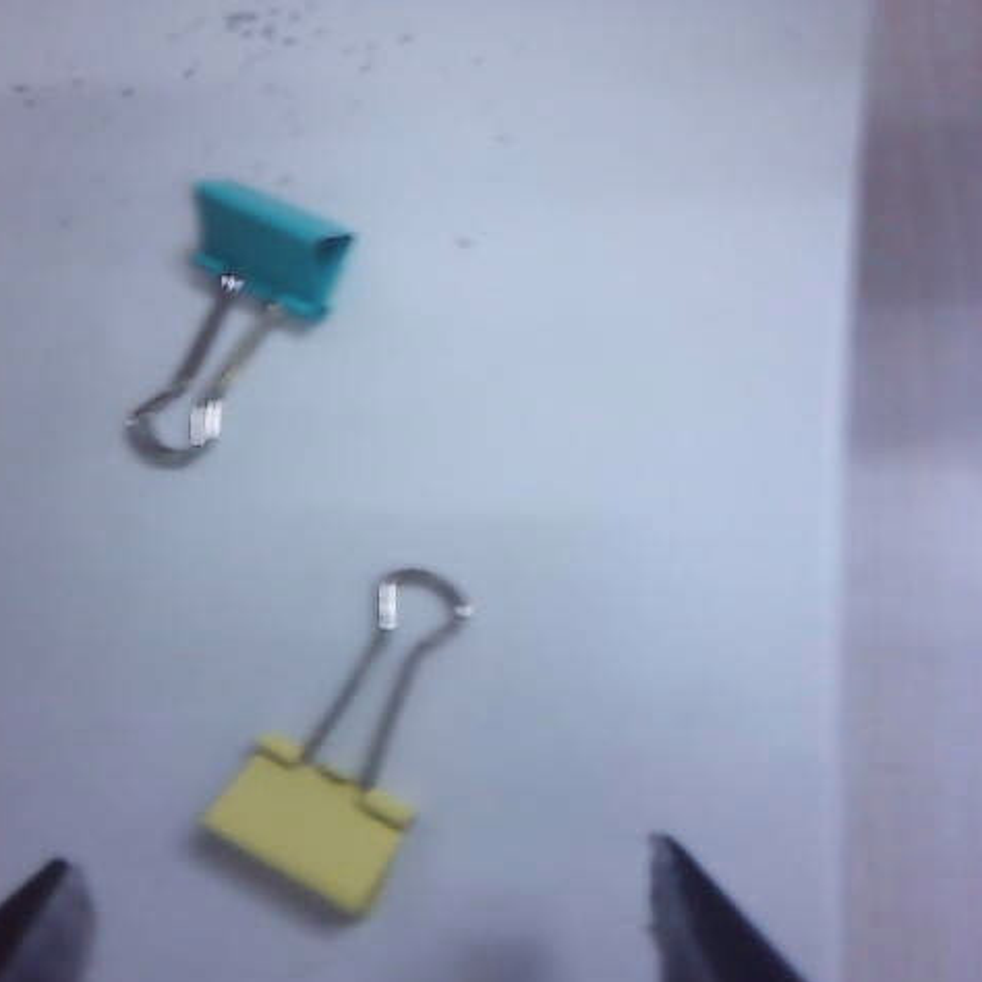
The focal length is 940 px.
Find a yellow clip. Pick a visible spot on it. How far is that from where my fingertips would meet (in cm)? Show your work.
Where the fingertips would meet: at (362, 876), depth ≈ 9.5 cm
Yellow clip: at (315, 823), depth ≈ 13.0 cm
Forward = object depth - fingertip depth = 13.0 - 9.5 = 3.5 cm
Right of the fingertips ≈ -1.0 cm
Down from the fingertips ≈ 0.7 cm
Total distance = sqrt(forward^2 + right^2 + down^2) = sqrt(3.5^2 + (-1.0)^2 + 0.7^2) = 3.7 cm
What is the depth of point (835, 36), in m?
0.158
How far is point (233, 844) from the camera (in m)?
0.133
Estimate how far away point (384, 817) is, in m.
0.131
